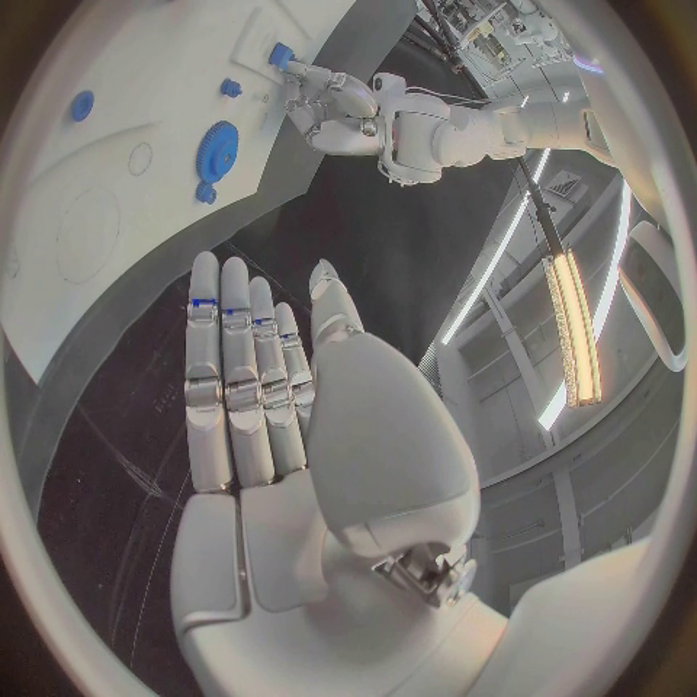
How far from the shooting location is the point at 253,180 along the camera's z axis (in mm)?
282

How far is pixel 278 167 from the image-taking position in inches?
13.42

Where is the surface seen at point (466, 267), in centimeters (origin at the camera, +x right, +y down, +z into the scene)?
(72.6, -37.7, 97.8)

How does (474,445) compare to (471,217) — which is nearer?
(471,217)

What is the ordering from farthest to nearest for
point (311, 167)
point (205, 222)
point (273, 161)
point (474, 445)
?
point (474, 445) > point (311, 167) > point (273, 161) > point (205, 222)

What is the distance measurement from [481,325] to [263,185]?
10.094 ft

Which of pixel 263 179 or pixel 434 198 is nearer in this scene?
pixel 263 179

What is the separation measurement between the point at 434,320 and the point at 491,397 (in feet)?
5.966

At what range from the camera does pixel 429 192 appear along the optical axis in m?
0.767

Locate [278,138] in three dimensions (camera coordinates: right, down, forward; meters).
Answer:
(-0.115, -0.300, 0.262)

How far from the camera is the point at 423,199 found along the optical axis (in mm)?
785

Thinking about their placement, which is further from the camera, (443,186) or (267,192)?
(443,186)

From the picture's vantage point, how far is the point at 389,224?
0.845 metres

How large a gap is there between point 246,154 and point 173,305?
65.1cm

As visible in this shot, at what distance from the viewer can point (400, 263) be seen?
94.7cm

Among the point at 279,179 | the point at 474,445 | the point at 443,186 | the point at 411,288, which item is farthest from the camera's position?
the point at 474,445

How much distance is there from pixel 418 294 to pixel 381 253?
11.78 inches

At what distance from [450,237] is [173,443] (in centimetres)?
140.8

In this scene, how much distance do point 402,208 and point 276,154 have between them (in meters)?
0.691

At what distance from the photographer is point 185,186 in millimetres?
144

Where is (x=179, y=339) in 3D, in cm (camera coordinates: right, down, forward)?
(-61.3, -2.8, 58.7)

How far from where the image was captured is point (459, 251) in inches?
36.44

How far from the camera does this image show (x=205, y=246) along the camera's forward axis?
25.7 cm
